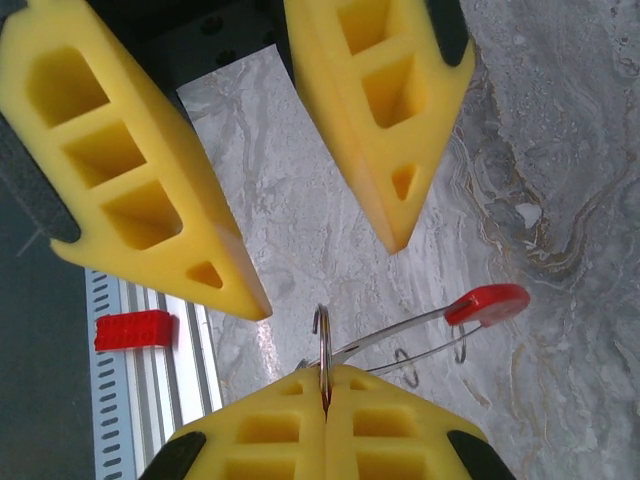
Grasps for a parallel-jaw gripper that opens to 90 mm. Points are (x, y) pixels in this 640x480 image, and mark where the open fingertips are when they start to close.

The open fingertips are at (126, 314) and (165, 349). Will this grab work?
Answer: No

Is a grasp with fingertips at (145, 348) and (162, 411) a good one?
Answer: No

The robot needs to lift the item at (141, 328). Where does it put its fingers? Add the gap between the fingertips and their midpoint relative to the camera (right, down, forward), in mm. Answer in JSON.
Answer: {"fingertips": [[136, 362], [141, 304]], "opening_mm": 54, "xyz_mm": [-172, 87, 366]}

